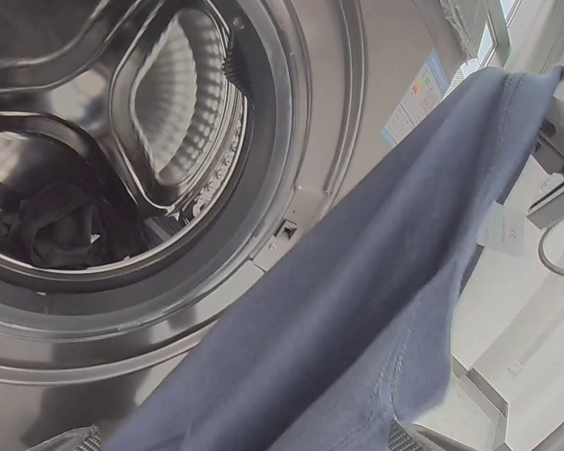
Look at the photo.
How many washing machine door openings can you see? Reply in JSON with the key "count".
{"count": 1}

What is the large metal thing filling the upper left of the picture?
A washing machine drum

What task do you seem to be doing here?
Loading or unloading laundry

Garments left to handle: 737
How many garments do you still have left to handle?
There are 737 garments left to handle.

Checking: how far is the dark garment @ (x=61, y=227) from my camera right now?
Around 30.0 centimeters

